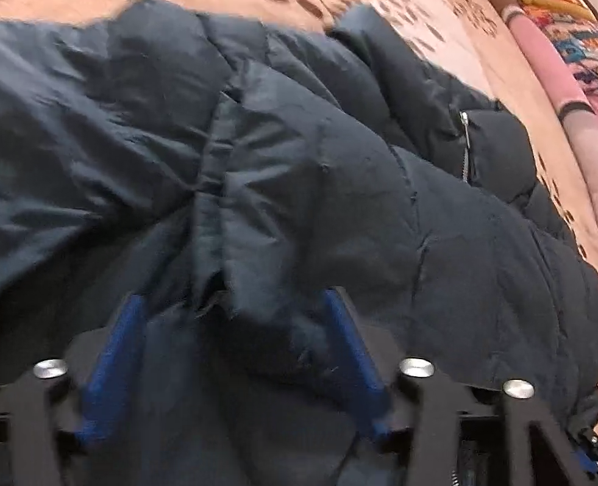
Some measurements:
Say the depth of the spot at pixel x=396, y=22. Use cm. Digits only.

39.0

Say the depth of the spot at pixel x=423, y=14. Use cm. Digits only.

46.0

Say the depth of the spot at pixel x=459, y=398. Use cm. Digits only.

7.4

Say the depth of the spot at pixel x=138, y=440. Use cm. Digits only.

9.9

